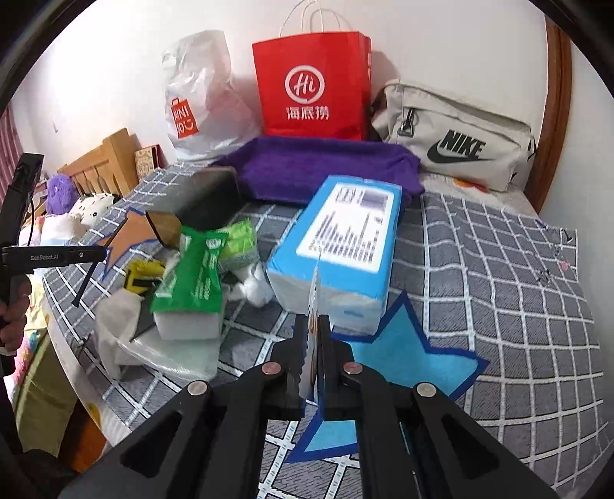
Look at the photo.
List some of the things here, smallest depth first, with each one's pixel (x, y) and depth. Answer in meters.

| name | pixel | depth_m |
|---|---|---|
| clear plastic bag | [188, 360] | 0.151 |
| green snack bag | [193, 285] | 0.165 |
| blue tissue pack | [349, 224] | 0.199 |
| green snack bag | [240, 250] | 0.229 |
| beige Nike bag | [456, 138] | 0.336 |
| red paper bag | [317, 84] | 0.371 |
| white plastic bag | [207, 119] | 0.406 |
| purple cloth | [292, 170] | 0.410 |
| red paper bag | [185, 123] | 0.417 |

